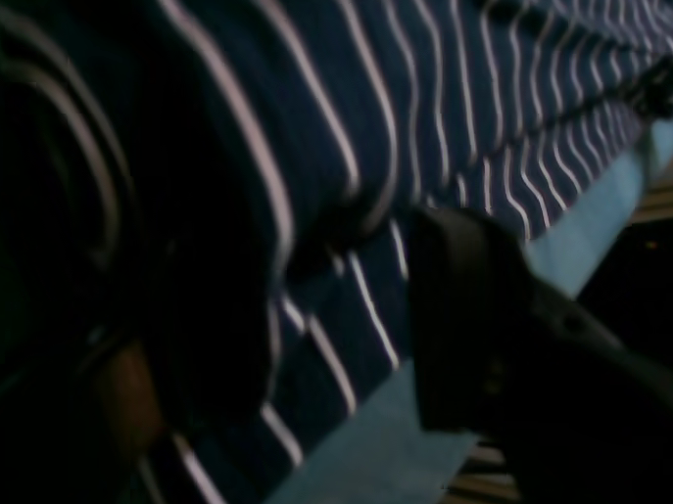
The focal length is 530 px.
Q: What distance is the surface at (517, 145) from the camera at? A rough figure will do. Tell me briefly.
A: Roughly 28 cm.
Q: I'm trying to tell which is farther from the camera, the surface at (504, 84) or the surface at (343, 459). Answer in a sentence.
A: My answer is the surface at (504, 84).
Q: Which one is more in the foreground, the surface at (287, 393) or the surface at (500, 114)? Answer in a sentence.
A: The closer one is the surface at (287, 393).
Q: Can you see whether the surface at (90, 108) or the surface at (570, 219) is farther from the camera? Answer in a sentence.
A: The surface at (570, 219) is further.
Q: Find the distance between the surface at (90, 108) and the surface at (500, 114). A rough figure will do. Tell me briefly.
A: approx 19 cm
